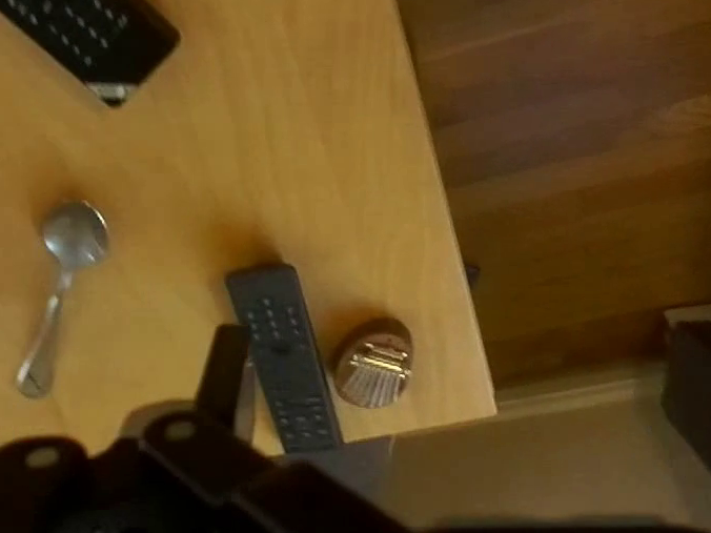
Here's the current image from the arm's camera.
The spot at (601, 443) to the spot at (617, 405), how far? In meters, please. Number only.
0.10
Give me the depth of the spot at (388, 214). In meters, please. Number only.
0.47
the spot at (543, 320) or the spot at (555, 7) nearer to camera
spot at (555, 7)
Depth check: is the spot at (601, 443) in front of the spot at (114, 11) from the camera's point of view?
No
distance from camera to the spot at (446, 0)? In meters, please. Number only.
1.21
